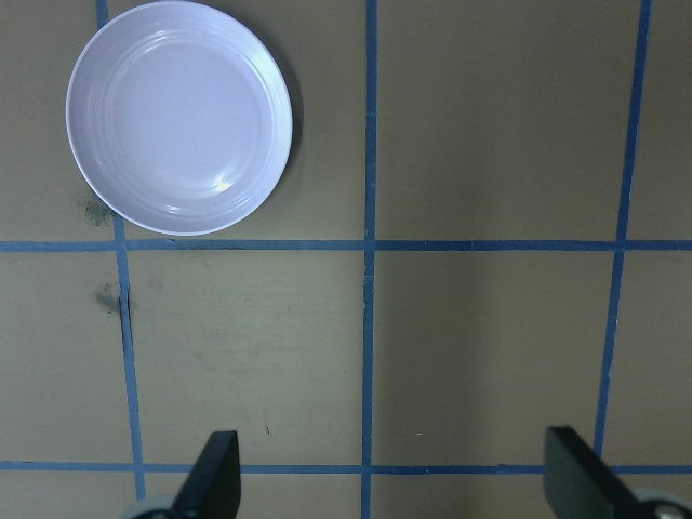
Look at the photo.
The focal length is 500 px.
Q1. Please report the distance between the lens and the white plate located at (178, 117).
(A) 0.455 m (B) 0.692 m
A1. (A)

